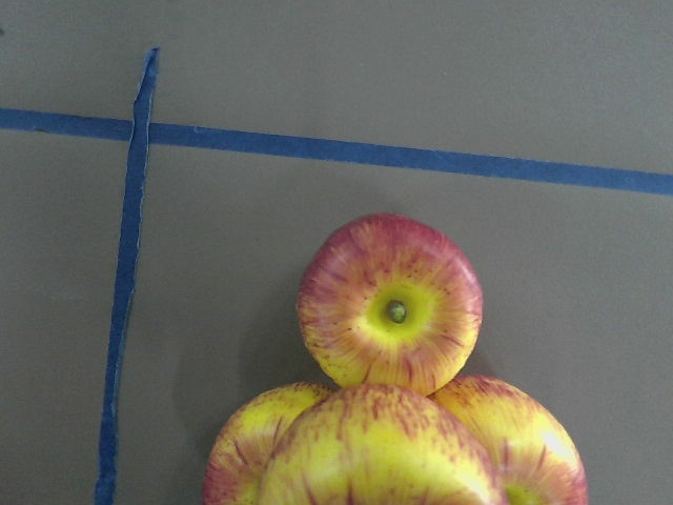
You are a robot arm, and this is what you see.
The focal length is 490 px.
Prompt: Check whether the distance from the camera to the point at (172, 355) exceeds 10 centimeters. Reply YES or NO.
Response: YES.

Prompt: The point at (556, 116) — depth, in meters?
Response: 0.231 meters from the camera.

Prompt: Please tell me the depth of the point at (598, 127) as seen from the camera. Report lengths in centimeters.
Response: It's about 23.1 centimeters away.

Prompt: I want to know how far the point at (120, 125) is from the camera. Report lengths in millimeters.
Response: It's about 232 millimeters away.

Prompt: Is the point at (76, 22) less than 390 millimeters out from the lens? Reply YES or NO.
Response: YES.

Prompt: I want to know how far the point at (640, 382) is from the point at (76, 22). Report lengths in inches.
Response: About 12.5 inches, straight-line.

